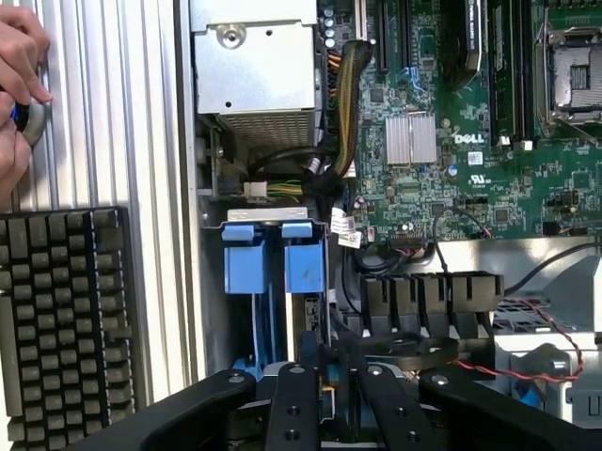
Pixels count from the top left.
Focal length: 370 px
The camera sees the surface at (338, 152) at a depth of 10.7 in.
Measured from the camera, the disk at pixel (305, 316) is 8.4 in away.
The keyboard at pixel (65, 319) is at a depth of 13.4 in.
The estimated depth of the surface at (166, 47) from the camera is 14.4 in.
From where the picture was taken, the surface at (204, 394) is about 3.6 in away.
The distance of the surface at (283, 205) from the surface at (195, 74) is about 4.7 in.
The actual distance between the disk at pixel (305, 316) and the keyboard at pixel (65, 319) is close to 10.1 in.
